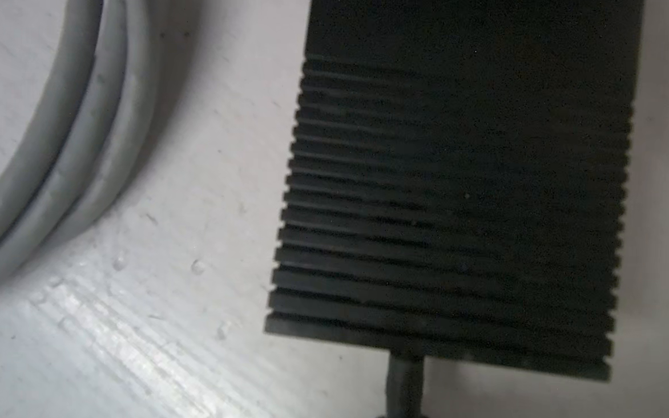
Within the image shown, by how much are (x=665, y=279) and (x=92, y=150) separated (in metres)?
0.14

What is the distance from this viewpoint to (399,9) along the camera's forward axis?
3.15 inches

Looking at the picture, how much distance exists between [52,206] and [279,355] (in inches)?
2.43

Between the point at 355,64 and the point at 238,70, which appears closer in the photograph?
the point at 355,64

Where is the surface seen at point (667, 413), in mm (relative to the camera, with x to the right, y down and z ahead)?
(84, 49, 83)

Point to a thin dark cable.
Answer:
(405,388)

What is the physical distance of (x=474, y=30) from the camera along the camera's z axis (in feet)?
0.25

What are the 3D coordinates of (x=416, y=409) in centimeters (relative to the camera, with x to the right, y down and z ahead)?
(1.8, 4.1, 8.1)

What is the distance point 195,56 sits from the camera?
10.9 cm

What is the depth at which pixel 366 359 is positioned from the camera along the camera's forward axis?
9.8 cm

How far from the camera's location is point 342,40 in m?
0.08

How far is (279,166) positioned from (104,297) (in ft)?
0.18

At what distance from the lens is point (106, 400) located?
11.0 cm

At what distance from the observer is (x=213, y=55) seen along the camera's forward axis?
108 millimetres

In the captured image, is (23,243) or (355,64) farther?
(23,243)

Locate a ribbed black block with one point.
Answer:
[454,211]

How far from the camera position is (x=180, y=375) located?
0.11 m

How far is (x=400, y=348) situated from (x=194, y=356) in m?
0.06

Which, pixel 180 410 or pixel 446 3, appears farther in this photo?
pixel 180 410
